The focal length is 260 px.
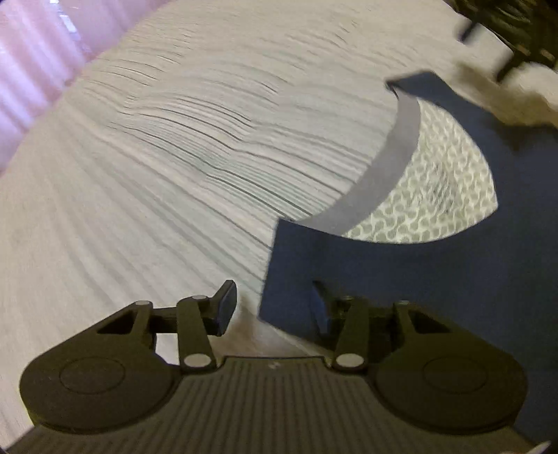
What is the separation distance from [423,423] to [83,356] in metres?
0.09

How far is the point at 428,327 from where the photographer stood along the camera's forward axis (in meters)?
0.08

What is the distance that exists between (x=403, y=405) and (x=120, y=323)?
0.09m

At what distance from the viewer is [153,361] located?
0.06 metres

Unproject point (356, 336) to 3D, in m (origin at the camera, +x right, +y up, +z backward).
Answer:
(0.025, -0.029, -0.078)

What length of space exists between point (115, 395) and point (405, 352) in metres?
0.08

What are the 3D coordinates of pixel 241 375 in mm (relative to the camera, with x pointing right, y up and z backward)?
(-9, -33, -61)

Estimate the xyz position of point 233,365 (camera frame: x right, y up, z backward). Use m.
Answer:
(-0.011, -0.032, -0.065)

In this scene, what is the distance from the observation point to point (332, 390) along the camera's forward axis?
55 millimetres

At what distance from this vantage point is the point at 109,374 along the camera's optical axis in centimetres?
5.3

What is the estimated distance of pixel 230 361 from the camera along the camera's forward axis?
6.6 cm

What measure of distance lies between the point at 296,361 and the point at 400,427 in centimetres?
3.3

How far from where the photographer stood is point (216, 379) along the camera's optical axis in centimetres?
5.9

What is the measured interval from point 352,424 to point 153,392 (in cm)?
4.4

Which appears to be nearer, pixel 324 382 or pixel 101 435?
pixel 101 435

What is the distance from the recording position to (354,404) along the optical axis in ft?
0.16

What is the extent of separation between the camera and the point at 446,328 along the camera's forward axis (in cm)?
7.6

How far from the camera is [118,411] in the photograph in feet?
0.14
